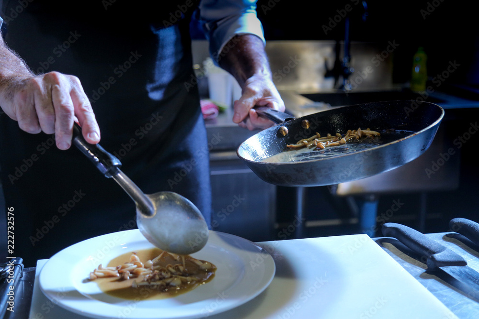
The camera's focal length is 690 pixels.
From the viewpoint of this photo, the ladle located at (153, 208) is 86 centimeters away.
